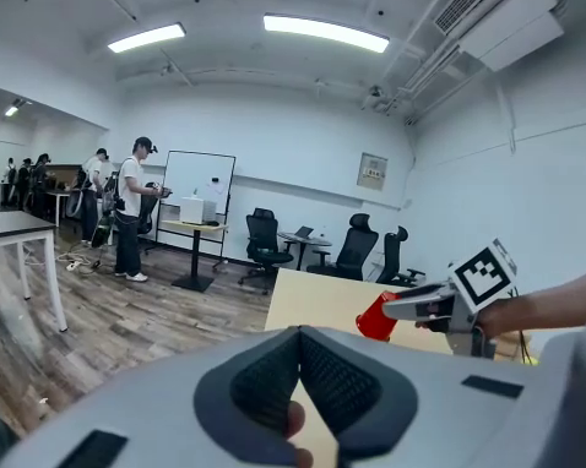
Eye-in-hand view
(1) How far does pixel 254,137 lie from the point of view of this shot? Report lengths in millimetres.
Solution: Maybe 2715 millimetres.
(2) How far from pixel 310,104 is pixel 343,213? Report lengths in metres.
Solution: Best guess: 1.862 metres.
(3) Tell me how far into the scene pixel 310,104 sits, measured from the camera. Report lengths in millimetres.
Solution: Around 2635 millimetres.
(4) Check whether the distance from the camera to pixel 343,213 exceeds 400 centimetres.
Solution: no
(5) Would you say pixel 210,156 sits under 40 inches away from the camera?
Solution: no
